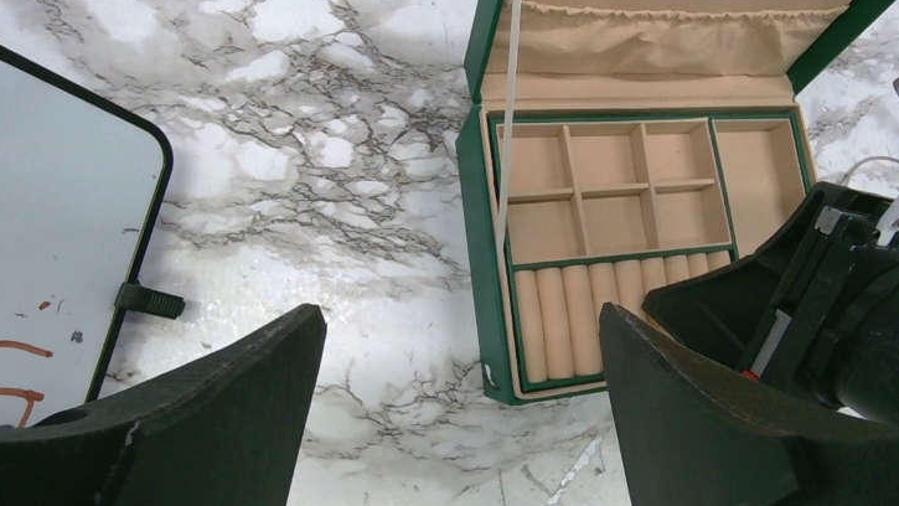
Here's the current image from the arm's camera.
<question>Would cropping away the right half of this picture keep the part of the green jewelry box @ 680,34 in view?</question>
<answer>no</answer>
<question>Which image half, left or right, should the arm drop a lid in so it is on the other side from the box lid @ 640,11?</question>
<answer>left</answer>
